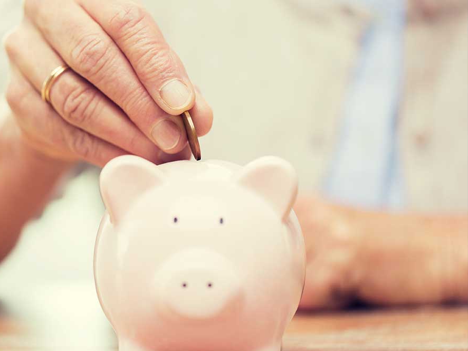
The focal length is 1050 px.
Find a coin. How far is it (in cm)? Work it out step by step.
Position in the image: (191, 134)
Opposite edges: (185, 110), (199, 160)
Size in the image = sqrt((199 - 185)**2 + (160 - 110)**2) = 52 px
Actual size ~ 2.4 cm
Distance from the camera = focal length * actual size / size in the image = 1050 * 2.4 / 52 = 48.5 cm
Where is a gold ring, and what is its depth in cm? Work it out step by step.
Position in the image: (51, 81)
Opposite edges: (41, 98), (64, 64)
Size in the image = sqrt((64 - 41)**2 + (98 - 64)**2) = 41 px
Actual size ~ 2.0 cm
Distance from the camera = focal length * actual size / size in the image = 1050 * 2.0 / 41 = 51.2 cm
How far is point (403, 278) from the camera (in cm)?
66.1
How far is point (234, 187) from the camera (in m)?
0.441
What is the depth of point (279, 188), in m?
0.444
